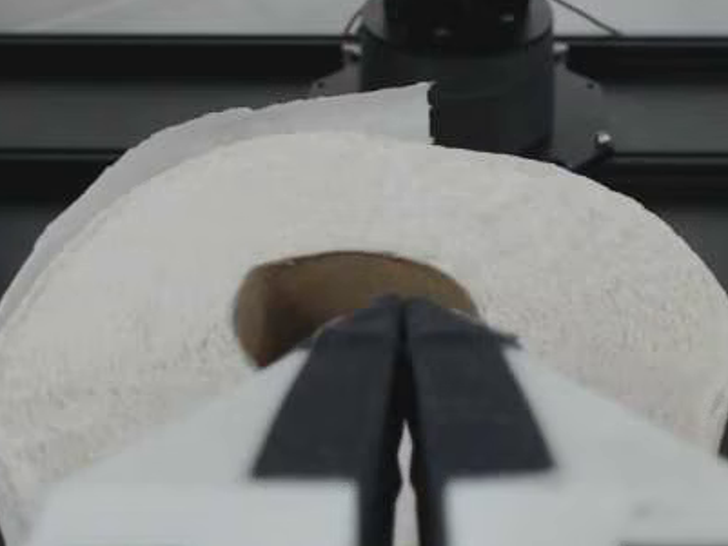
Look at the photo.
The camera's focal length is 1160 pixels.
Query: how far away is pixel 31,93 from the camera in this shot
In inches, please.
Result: 35.6 in
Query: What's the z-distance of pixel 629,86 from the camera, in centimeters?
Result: 87.2 cm
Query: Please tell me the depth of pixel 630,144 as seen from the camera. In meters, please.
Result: 0.802 m
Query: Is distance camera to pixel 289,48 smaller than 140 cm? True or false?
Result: True
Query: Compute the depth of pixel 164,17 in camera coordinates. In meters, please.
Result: 0.970 m
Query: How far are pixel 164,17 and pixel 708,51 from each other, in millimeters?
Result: 442 mm
